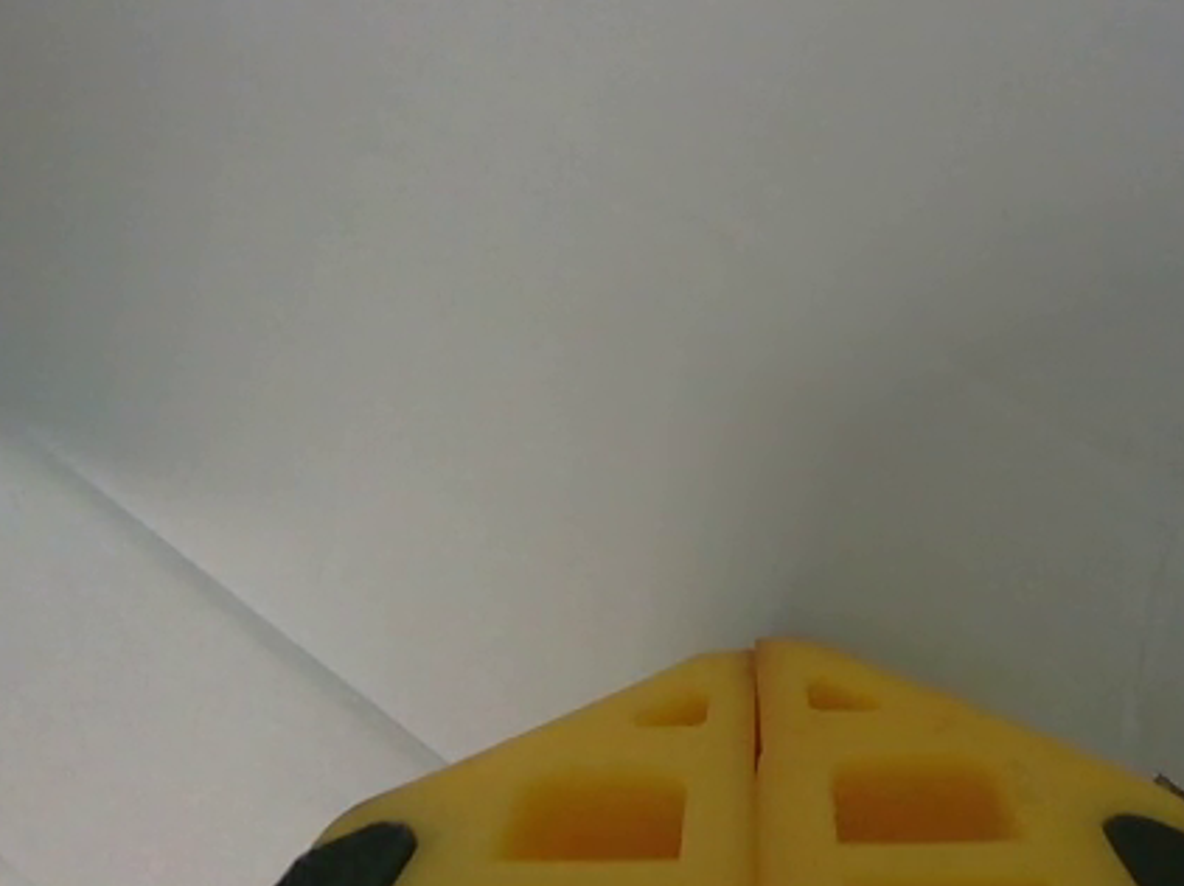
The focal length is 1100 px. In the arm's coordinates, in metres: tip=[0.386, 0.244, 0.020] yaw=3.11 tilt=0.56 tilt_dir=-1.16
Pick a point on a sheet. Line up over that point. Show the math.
Sheet: pixel (691, 121)
Going straight down, the gripper lands at: (767, 694)
Gap right in the image ~ -0.006 m
Gap up in the image ~ 0.051 m
Image right, in the arm's axes = (cos(yaw), sin(yaw)) = (cos(3.11), sin(3.11)) = (-1.000, 0.032)
Image up, in the arm's axes = (-sin(yaw), cos(yaw)) = (-0.032, -1.000)
Move = gap right * image right + gap up * image up = -0.006 * (-1.000, 0.032) + 0.051 * (-0.032, -1.000) = (0.004, -0.051) m
Goal = tip + move = (0.386, 0.244) + (0.004, -0.051) = (0.390, 0.193) m
Distance to move = sqrt(0.004**2 + (-0.051)**2) = 0.051 m
Lined up before the move (within 0.02 m)? 0.051 >= 0.02, so no
